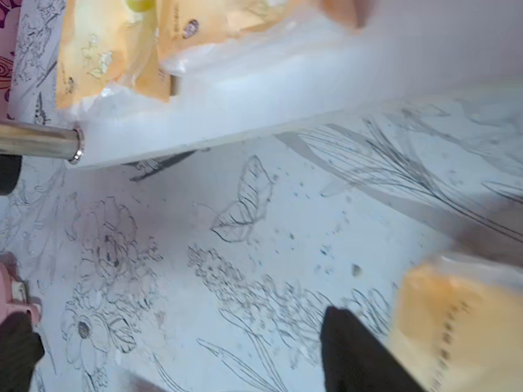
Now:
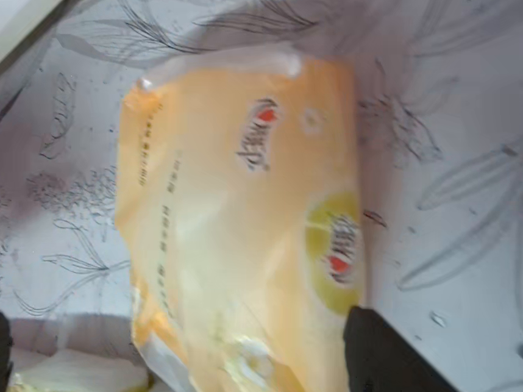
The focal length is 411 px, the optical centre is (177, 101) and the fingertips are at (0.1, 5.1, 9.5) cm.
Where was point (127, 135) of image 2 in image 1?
[411, 322]
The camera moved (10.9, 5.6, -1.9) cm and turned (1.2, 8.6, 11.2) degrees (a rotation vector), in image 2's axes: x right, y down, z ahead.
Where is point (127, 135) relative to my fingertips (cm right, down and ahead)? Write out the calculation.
In image 1: (411, 322)
Lens distortion: small
With the camera's turn undone = (411, 322) rotated by (-1.2, -8.6, -11.2) degrees = (373, 275)
Shift in x = 373 - 127 = 246 px
Pixels from centre = 373 - 177 = 196 px
Depth = (focal length * move right - pixels from centre * move ahead) / shift = (411 * 10.9 - 196 * (-1.9)) / 246 = (4479.9 - (-372.4)) / 246 = 4852.3 / 246 = 19.7 cm
Right of the camera = (x - centre x) * depth / focal length = (127 - 177) * 19.7 / 411 = -2.4 cm
Down from the camera = (y - centre y) * depth / focal length = (135 - 101) * 19.7 / 411 = 1.6 cm
Offset = (right, down, depth) - fingertips = (-2.4, 1.6, 19.7) - (0.1, 5.1, 9.5) = (-2.5, -3.5, 10.2) cm
Is that point where the fingertips would close? no
